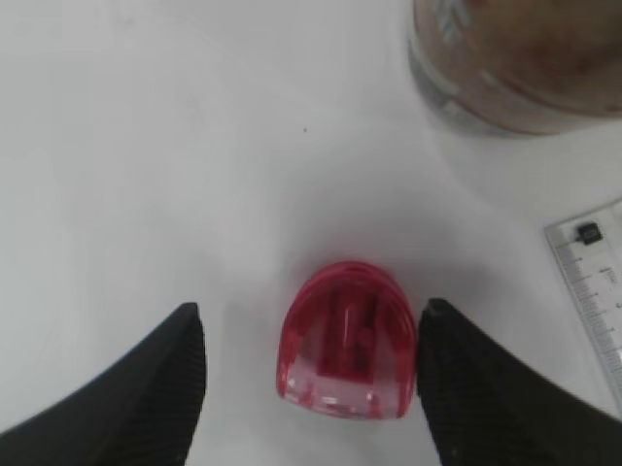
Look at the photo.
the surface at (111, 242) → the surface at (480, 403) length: 5 inches
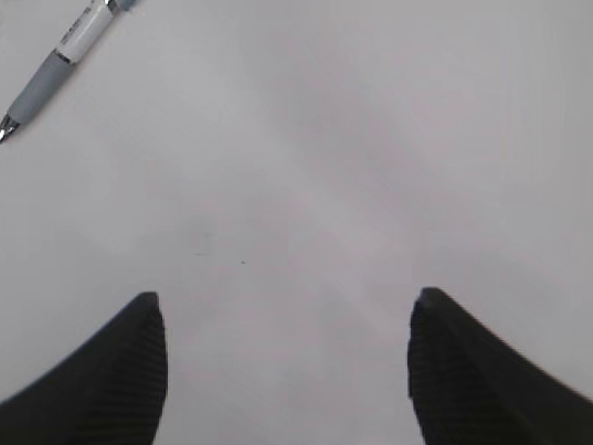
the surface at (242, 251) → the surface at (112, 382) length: 8 inches
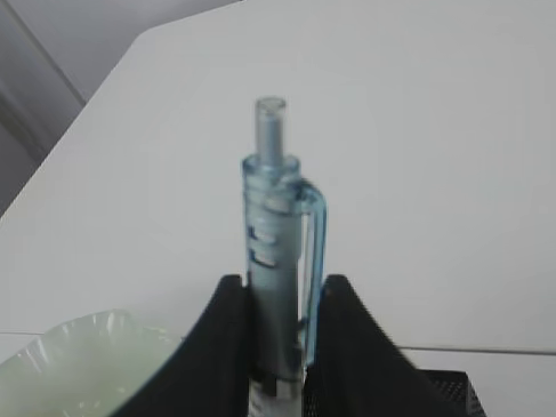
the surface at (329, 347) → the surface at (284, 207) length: 1 inch
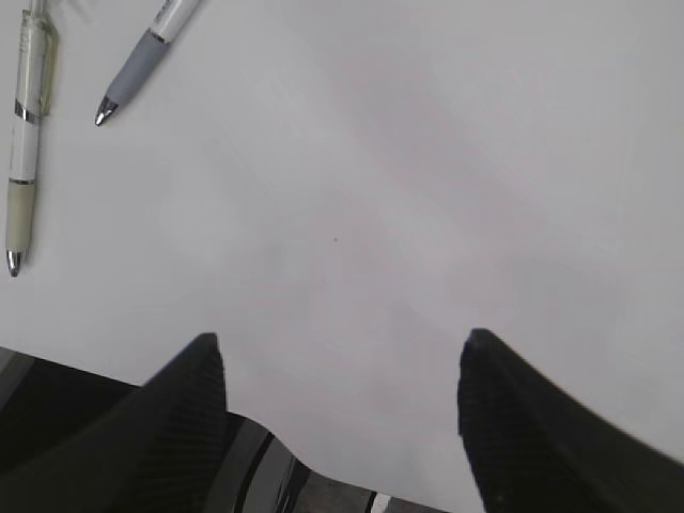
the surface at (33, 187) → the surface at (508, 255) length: 10 inches
